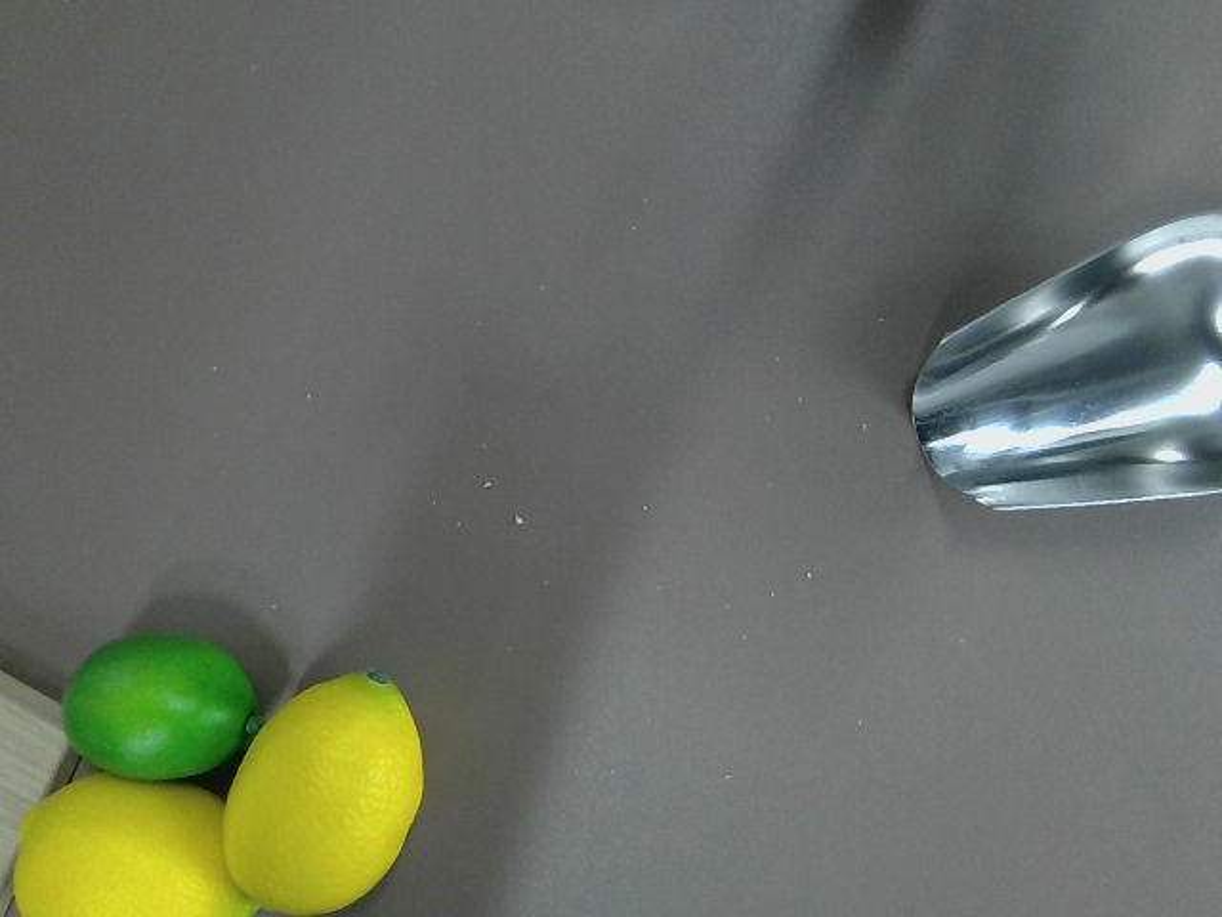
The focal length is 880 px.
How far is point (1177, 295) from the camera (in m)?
0.323
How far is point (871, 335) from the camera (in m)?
0.350
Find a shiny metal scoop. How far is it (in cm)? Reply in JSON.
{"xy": [1075, 396], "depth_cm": 33.1}
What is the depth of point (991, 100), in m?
0.348
